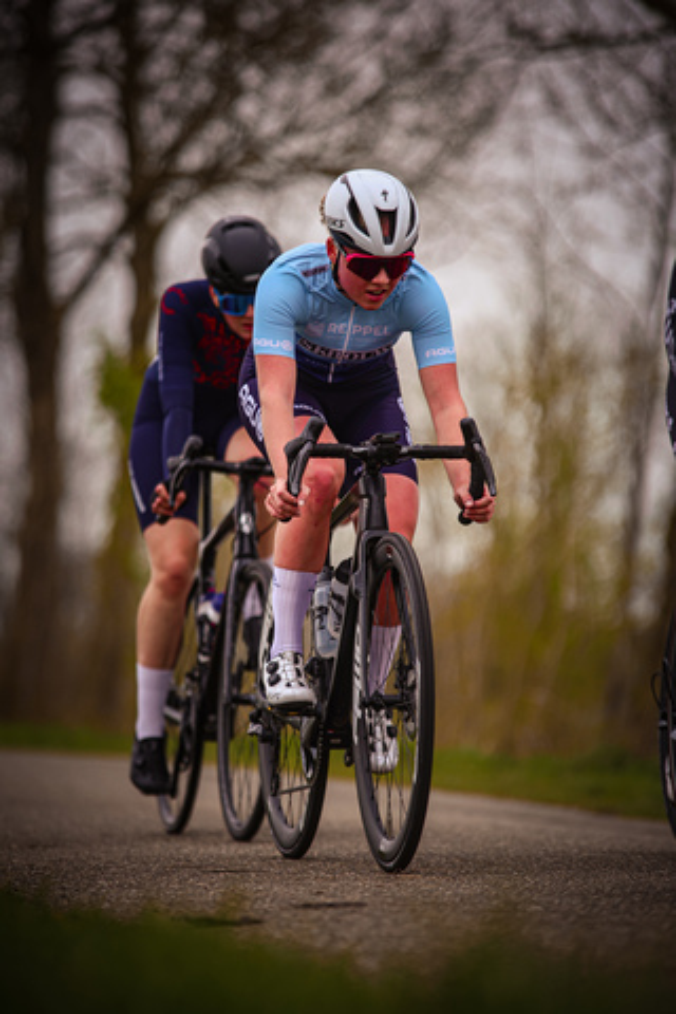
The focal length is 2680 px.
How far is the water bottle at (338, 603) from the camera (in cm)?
844.5
